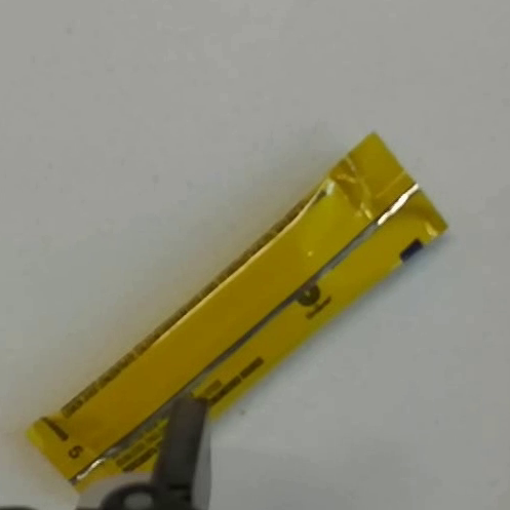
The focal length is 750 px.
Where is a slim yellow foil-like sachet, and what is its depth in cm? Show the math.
Pixel: (366, 219)
Endpoints: (64, 476), (411, 179)
Size in the image = √((411 - 64)² + (476 - 179)²) = 457 px
Real size ≈ 10.7 cm
Depth = focal length × real size / size in the image = 750 × 10.7 / 457 = 17.6 cm
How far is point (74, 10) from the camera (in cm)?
16.4
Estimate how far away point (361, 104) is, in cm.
17.4
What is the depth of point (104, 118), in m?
0.17
